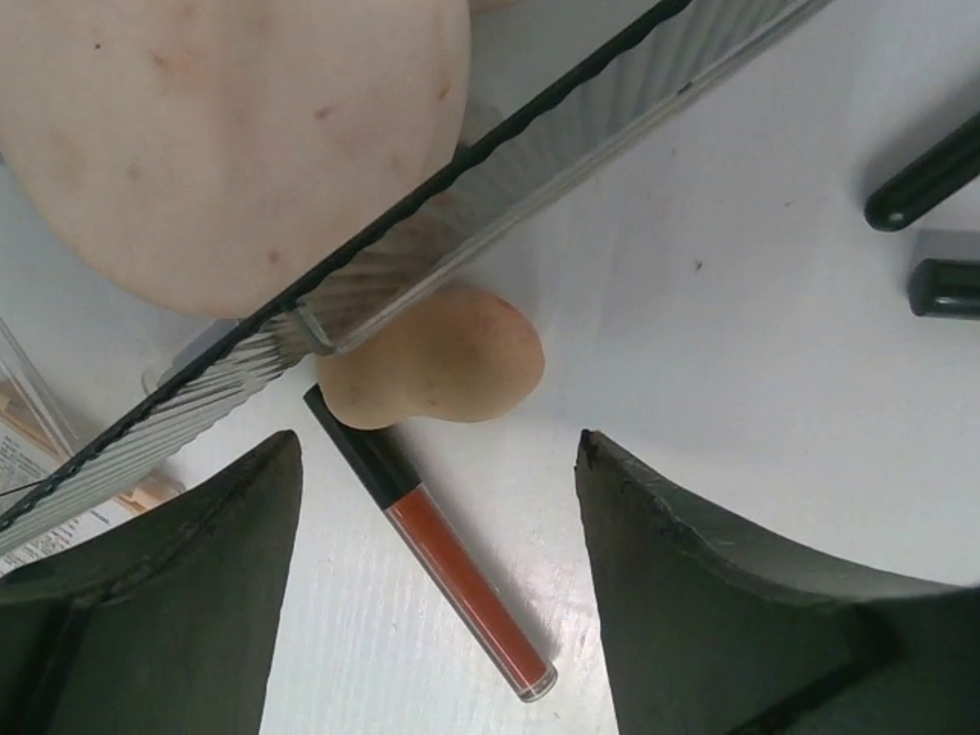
How far is the red lip tube in front of your fingers, counting only the gripper's forward direction? Give it in metres. Round it. Digits only. 0.01
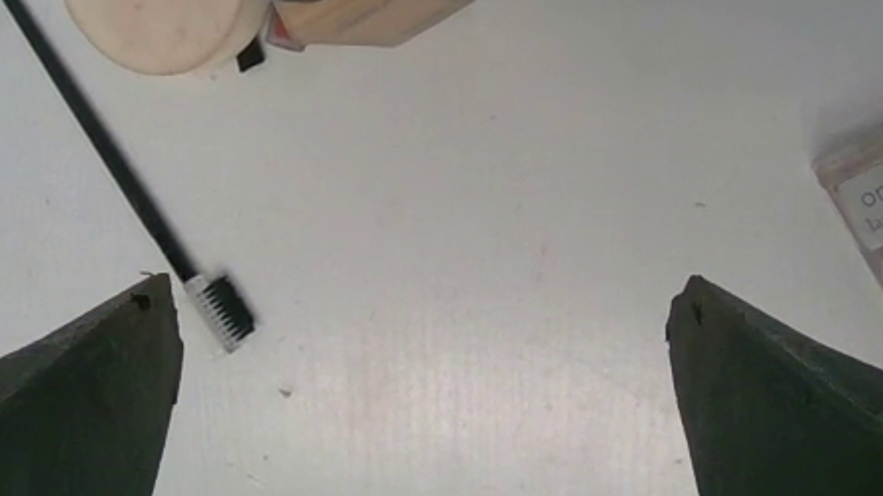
How far is the thin black brush near [218, 301] in front of your fingers, counting only the gripper's forward direction? Give it in metres. Round it. Digits only. 0.08
